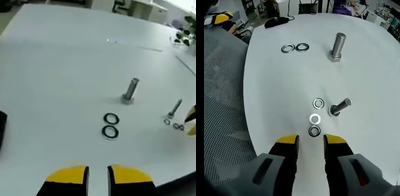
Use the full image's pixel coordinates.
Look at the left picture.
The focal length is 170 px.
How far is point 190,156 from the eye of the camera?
0.332 m

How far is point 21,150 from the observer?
0.263 m

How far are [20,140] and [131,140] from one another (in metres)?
0.220

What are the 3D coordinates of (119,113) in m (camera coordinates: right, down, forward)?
(0.050, 0.036, 0.386)

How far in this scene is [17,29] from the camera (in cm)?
61.5

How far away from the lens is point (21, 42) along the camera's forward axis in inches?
21.14

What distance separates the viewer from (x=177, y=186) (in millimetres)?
277

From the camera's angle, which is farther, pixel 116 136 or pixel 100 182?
pixel 116 136

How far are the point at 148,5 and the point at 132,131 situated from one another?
3279 millimetres

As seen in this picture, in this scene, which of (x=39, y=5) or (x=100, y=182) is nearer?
(x=100, y=182)

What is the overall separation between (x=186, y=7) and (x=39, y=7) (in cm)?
361.9

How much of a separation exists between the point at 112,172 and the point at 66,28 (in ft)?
2.418

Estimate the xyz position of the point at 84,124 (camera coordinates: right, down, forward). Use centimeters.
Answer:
(-2.8, 5.4, 34.1)

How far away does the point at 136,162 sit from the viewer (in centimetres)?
29.9

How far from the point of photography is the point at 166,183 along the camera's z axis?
0.901ft

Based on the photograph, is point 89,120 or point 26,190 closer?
point 26,190

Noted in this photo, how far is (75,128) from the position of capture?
329 millimetres
